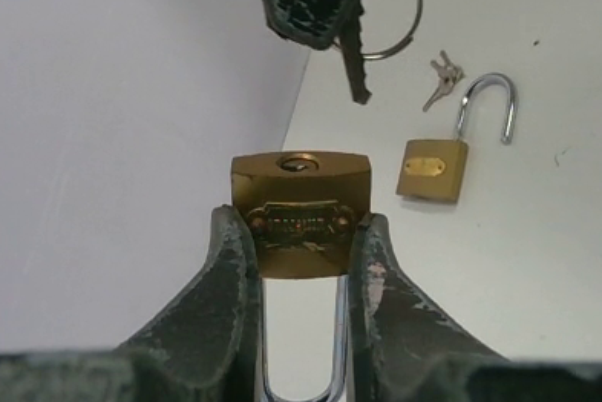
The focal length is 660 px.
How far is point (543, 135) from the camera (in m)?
0.498
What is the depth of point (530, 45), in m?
0.532
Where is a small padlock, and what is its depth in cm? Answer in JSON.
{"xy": [431, 181], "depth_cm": 56.2}
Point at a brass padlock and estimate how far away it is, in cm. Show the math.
Position in the image: (299, 191)
Opposite edges: (241, 215), (366, 215)
Size in pixels = 366 - 241 = 125 px
Real size ~ 2.6 cm
Depth = focal length * real size / size in pixels = 660 * 2.6 / 125 = 13.7 cm
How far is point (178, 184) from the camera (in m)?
0.776
